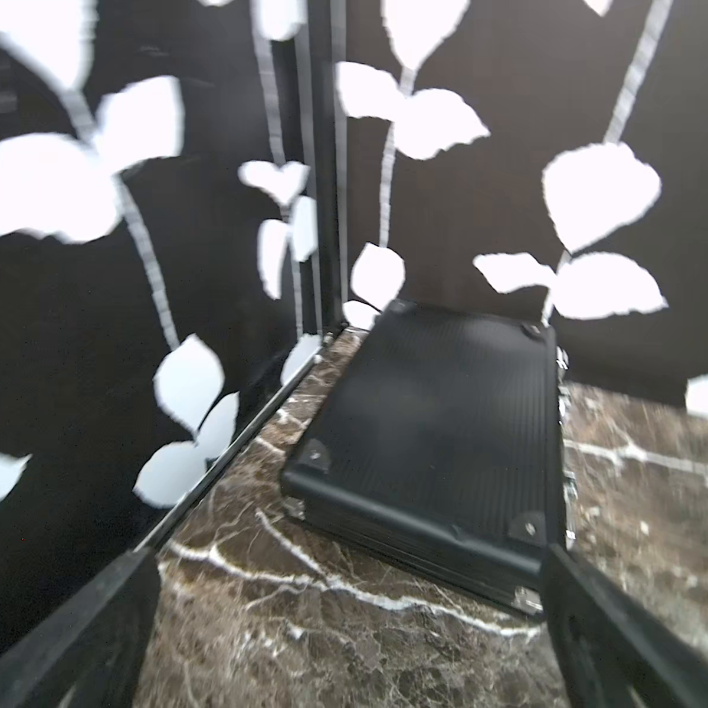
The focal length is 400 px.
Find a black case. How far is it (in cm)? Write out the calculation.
Location: (420, 470)
Opposite edges: (321, 407), (561, 477)
Apparent size = sqrt((561 - 321)^2 + (477 - 407)^2) = 250 px
Real size: about 19.7 cm
Distance = focal length * real size / apparent size = 400 * 19.7 / 250 = 31.5 cm
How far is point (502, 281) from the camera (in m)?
0.493
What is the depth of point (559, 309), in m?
0.478
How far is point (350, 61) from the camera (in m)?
0.453
